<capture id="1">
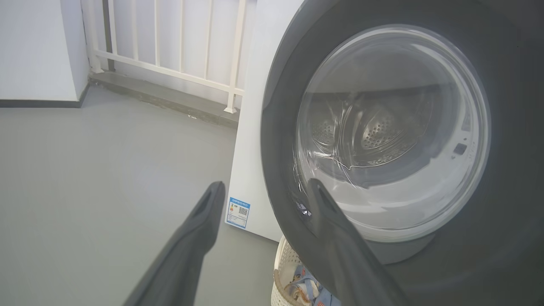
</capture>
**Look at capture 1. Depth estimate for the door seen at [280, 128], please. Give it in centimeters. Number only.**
46.2

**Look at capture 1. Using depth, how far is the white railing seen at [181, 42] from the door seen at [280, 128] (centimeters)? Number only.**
113.1

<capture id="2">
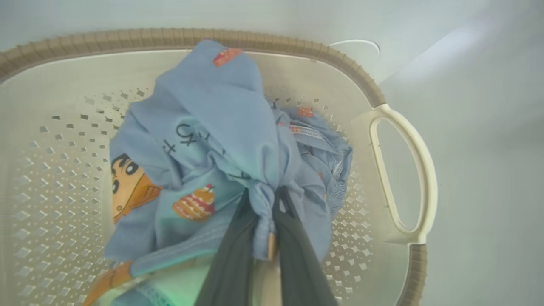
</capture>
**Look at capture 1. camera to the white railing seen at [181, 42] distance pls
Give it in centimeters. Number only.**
124.3

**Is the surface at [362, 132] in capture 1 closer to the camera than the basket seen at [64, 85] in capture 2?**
nope

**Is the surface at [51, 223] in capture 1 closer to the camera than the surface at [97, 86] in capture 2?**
nope

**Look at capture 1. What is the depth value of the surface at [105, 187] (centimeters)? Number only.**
72.8

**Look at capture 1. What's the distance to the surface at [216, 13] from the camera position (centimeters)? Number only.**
111.2

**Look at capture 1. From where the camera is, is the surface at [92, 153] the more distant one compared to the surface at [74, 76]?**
nope

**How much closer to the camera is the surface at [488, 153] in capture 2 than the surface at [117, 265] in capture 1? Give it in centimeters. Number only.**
12.4

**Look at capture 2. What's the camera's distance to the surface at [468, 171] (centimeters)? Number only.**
36.6

